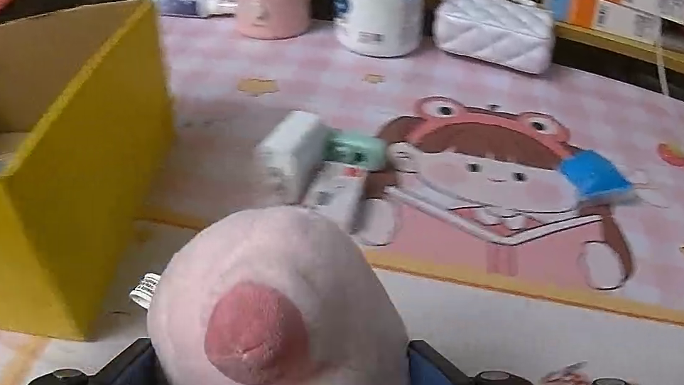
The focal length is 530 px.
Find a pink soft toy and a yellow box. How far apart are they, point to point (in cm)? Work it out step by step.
Pink soft toy: at (280, 340), depth ≈ 9.9 cm
Yellow box: at (39, 224), depth ≈ 23.0 cm
Difference in the image plane ≈ 11.3 cm
Depth difference = 23.0 − 9.9 = 13.1 cm
Straight-line distance = √(difference in the image plane² + depth difference²) = √(11.3² + 13.1²) = 17.3 cm
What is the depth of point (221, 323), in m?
0.102
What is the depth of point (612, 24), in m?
0.494
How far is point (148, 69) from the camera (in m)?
0.354
